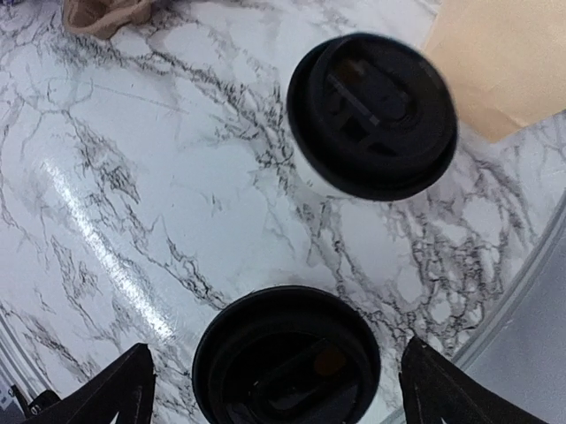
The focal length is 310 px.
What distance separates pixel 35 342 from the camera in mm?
223

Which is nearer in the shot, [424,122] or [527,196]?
[424,122]

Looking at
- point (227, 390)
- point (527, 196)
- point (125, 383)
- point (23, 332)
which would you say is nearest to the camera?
point (125, 383)

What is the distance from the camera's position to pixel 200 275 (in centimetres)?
23.5

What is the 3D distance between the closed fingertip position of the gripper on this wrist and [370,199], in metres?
0.08

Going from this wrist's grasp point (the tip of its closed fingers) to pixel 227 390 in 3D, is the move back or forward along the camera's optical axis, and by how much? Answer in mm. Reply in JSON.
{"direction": "forward", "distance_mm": 26}

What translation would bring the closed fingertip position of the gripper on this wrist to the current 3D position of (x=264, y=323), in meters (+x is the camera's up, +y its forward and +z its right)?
(0.005, 0.026, -0.006)

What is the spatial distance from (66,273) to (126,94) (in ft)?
0.57

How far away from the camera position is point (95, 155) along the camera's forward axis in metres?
0.24

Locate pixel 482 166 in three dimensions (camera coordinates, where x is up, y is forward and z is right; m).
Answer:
(0.043, 0.252, 0.204)

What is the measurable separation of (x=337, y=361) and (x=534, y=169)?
1.036ft

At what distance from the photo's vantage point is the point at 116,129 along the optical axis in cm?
24.3

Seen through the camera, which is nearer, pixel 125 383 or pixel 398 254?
pixel 125 383

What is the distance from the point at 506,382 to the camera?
221mm

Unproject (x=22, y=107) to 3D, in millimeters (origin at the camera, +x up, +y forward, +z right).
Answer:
(113, 243, -280)

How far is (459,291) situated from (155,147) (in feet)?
0.99

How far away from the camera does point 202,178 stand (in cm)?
24.2

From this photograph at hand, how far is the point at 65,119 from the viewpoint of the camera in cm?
24.3

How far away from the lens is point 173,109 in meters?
0.25

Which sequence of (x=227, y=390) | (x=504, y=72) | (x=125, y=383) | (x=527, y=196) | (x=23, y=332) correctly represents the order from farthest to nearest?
(x=527, y=196)
(x=23, y=332)
(x=504, y=72)
(x=227, y=390)
(x=125, y=383)

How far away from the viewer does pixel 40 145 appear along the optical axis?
240mm

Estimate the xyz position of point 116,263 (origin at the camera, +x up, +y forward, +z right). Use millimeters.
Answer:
(-46, 233, -136)

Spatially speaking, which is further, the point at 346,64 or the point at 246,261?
the point at 246,261

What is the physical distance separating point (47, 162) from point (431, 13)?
0.44m

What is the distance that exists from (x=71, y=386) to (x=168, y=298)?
0.510 feet

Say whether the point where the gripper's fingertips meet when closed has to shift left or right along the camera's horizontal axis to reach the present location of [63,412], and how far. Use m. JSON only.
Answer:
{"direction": "left", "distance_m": 0.052}
